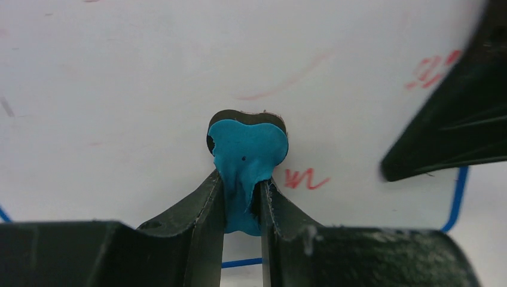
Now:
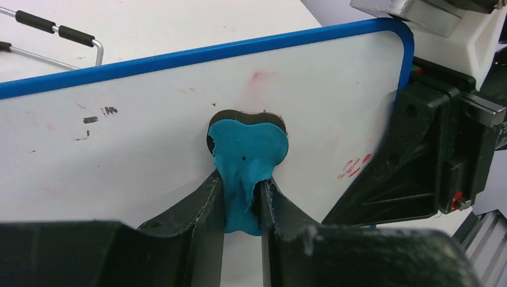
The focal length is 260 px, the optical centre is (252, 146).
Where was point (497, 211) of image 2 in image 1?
out of view
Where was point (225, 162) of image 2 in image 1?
moved
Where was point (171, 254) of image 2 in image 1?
on the gripper
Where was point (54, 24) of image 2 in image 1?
out of view
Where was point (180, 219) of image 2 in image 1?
on the gripper
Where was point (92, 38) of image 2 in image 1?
out of view
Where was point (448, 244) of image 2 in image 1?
on the gripper
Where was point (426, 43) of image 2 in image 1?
out of view
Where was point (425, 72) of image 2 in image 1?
out of view
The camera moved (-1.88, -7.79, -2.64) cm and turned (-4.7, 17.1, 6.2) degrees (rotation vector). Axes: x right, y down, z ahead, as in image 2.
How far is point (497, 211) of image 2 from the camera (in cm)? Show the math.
Match in image 1: out of view, so can't triangulate
Estimated depth: about 51.9 cm
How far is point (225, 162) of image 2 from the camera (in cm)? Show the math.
Match in image 1: it moved, so can't triangulate
Estimated depth: about 12.3 cm
